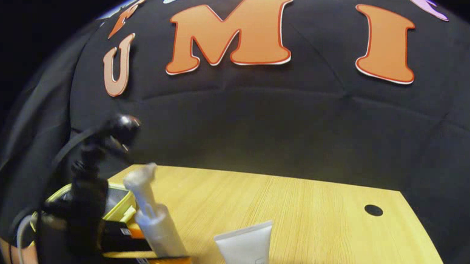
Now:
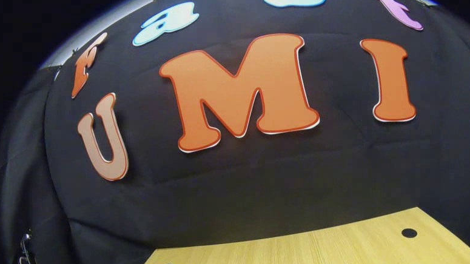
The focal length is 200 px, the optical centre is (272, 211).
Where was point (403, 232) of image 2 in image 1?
[367, 207]
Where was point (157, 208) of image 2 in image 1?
[140, 123]
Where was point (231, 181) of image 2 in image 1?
[200, 105]
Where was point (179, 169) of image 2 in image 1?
[162, 88]
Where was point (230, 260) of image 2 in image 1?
[180, 178]
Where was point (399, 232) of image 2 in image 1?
[362, 205]
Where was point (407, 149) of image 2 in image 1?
[395, 113]
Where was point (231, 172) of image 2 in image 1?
[201, 97]
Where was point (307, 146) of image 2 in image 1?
[276, 81]
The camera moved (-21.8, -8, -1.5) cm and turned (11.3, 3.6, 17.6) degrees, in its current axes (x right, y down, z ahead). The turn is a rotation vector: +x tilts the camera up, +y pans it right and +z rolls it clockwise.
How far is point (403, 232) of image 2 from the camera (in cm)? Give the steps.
Match in image 1: (367, 207)
Lens distortion: too large to triangulate
Depth by eye ≈ 57.9 cm
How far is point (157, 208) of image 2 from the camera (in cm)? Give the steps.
Match in image 1: (140, 123)
Lens distortion: too large to triangulate
Depth by eye ≈ 57.8 cm
